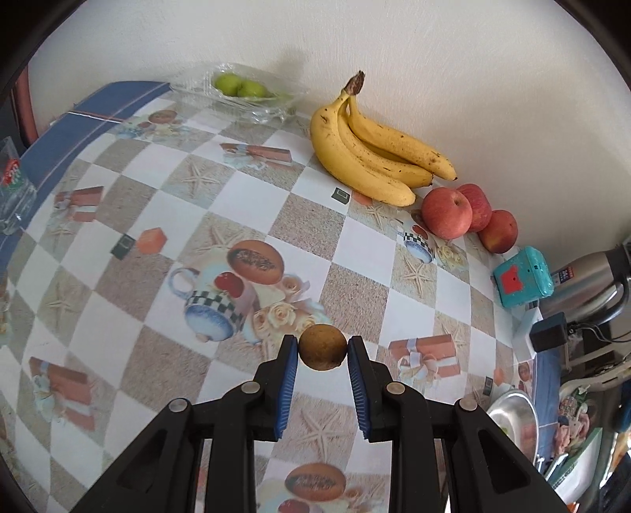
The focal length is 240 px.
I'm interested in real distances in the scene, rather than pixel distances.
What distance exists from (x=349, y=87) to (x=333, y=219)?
18.6cm

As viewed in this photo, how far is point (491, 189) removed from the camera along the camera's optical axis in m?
0.35

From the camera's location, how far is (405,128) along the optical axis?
31.9cm

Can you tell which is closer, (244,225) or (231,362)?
(231,362)

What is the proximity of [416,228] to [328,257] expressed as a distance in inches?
5.71

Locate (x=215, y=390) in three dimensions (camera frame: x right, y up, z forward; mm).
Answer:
(-79, -85, 157)

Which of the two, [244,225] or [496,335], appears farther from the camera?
[496,335]

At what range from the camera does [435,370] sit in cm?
22.4

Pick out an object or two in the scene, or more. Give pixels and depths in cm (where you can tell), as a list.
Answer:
- small round brown fruit [322, 347]: 11.7 cm
- glass [12, 190]

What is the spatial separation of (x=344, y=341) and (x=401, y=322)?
13.0 centimetres

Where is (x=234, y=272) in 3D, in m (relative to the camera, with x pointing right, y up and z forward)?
(-0.074, 0.005, 0.200)

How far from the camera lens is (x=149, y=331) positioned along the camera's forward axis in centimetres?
15.6

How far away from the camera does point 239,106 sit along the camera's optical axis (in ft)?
0.74

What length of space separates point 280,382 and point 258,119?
28.7 centimetres

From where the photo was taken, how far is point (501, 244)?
1.063 feet

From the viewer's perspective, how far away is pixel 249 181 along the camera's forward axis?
0.795ft

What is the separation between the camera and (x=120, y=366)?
0.14 meters
